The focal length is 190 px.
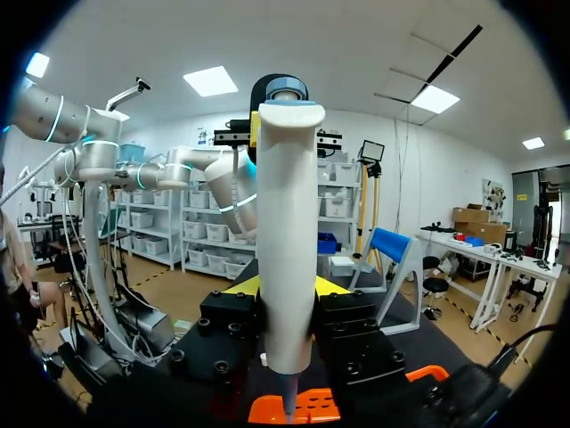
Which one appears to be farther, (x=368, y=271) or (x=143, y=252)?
(x=143, y=252)

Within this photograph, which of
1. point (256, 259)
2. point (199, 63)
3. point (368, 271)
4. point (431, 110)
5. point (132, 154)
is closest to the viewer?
point (368, 271)

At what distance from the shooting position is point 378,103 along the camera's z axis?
2247 mm

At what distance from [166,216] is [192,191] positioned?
1.06m

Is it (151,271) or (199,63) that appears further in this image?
(151,271)

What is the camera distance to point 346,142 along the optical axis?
8.737 feet

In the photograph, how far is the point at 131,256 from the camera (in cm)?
246.7

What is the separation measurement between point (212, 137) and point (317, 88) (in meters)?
1.86

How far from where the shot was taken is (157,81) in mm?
1607

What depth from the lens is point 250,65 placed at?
166.6cm

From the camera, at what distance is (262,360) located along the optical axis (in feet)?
0.94

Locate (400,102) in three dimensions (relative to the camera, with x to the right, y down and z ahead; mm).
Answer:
(1609, -1531, 2044)

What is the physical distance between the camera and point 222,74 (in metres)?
1.76

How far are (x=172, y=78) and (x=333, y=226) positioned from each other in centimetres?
309.0

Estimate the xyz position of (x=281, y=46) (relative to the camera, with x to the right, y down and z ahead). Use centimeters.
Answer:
(-6.9, -159.6, 135.0)

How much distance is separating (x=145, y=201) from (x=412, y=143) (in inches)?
184.69

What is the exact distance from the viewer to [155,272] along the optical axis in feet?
7.02
